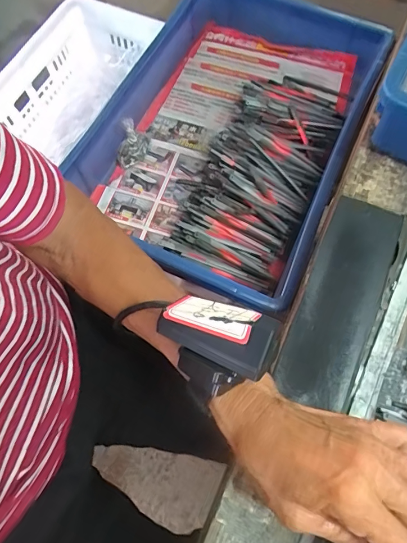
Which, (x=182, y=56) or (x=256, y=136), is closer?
(x=256, y=136)

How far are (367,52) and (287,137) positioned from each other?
0.558ft

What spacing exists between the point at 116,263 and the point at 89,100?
51.2 cm

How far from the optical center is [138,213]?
48.3cm

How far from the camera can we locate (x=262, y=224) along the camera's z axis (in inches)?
17.55

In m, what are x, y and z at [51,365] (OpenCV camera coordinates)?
(-0.127, 0.079, 0.334)

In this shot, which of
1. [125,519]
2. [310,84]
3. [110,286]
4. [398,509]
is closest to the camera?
[398,509]

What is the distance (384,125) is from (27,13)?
4.380 ft

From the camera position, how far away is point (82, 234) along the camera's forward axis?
0.296 metres

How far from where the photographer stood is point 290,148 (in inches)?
18.39

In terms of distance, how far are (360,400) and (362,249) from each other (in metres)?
0.122

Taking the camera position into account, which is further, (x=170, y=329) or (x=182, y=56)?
(x=182, y=56)

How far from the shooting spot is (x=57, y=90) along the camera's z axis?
653 millimetres

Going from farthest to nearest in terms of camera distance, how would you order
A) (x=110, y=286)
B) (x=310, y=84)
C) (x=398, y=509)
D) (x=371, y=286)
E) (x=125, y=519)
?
(x=310, y=84), (x=125, y=519), (x=371, y=286), (x=110, y=286), (x=398, y=509)

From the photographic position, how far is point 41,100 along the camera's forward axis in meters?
0.641

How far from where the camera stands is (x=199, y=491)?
0.835m

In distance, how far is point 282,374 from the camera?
11.98 inches

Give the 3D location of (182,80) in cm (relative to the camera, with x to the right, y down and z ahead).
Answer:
(-3.0, -27.3, 55.6)

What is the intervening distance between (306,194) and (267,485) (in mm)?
324

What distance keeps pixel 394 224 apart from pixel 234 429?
23.0 centimetres

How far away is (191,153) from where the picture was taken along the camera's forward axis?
0.510m

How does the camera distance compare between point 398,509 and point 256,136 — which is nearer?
point 398,509

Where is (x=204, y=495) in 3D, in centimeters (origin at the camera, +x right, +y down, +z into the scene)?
(0.3, 46.1, 83.1)
